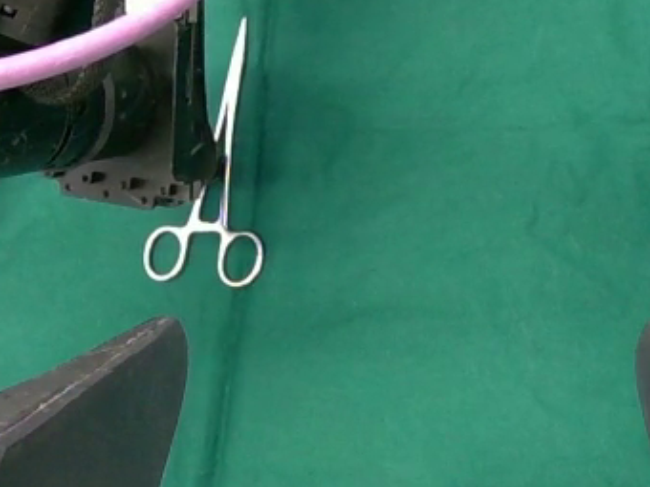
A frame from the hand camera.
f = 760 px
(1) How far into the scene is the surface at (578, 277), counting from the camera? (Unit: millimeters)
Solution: 359
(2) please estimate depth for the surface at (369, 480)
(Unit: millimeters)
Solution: 378
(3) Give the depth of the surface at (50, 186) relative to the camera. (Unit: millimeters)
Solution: 479
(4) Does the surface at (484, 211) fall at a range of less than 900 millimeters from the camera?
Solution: yes
